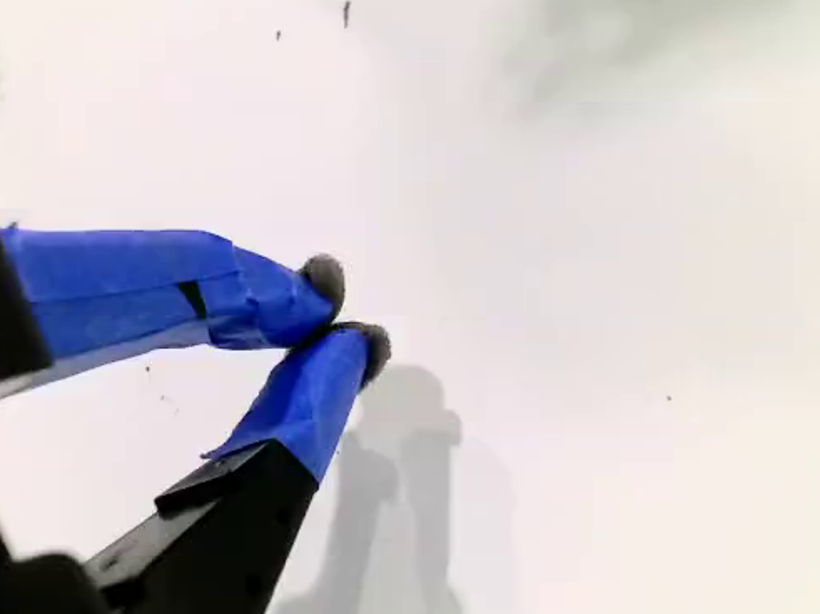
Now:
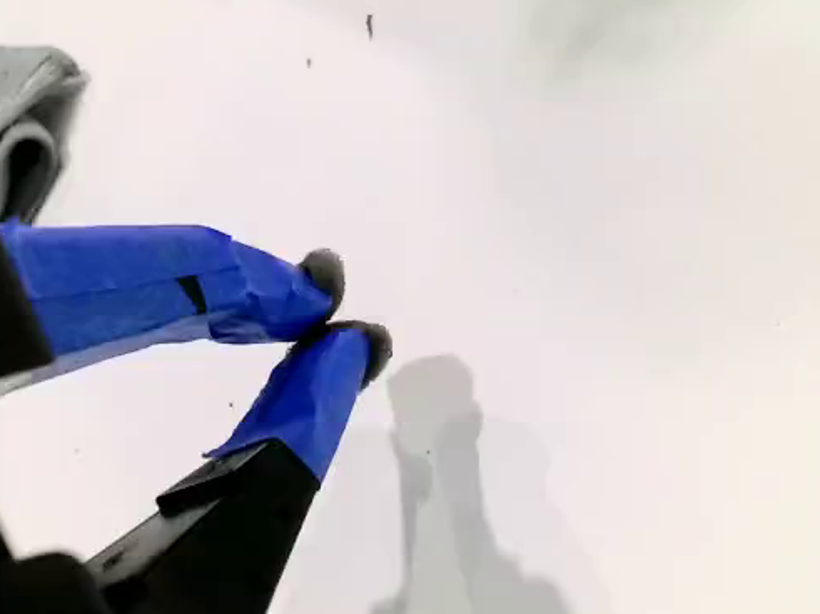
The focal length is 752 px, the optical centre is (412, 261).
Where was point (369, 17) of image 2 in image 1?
[347, 4]
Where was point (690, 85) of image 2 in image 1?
[632, 157]
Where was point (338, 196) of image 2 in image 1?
[288, 177]
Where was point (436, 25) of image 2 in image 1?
[411, 32]
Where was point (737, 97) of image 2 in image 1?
[670, 179]
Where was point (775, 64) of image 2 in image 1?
[709, 157]
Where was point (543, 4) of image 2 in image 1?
[516, 41]
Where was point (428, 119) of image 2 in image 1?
[388, 124]
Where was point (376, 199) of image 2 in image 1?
[326, 190]
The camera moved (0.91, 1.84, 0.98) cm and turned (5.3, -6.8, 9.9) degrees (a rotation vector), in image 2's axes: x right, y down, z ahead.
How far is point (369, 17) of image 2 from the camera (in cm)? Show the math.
Same point in image 1: (347, 4)
Lens distortion: small
Without the rotation = (347, 4) rotated by (-5.3, 6.8, -9.9) degrees = (401, 87)
Disparity in y = 87 − 17 = 70 px
Pixels from centre = 87 − 261 = -174 px
Depth = (focal length × move down − pixels from centre × move ahead) ÷ disparity = (752 × 1.84 − (-174) × 0.98) ÷ 70 = (1383.68 − (-170.52)) ÷ 70 = 1554.2 ÷ 70 = 22.2 cm
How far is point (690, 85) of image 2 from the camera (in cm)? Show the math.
Same point in image 1: (632, 157)
Lens distortion: small
Without the rotation = (632, 157) rotated by (-5.3, 6.8, -9.9) degrees = (713, 179)
Disparity in y = 179 − 85 = 94 px
Pixels from centre = 179 − 261 = -82 px
Depth = (focal length × move down − pixels from centre × move ahead) ÷ disparity = (752 × 1.84 − (-82) × 0.98) ÷ 94 = (1383.68 − (-80.36)) ÷ 94 = 1464.04 ÷ 94 = 15.6 cm
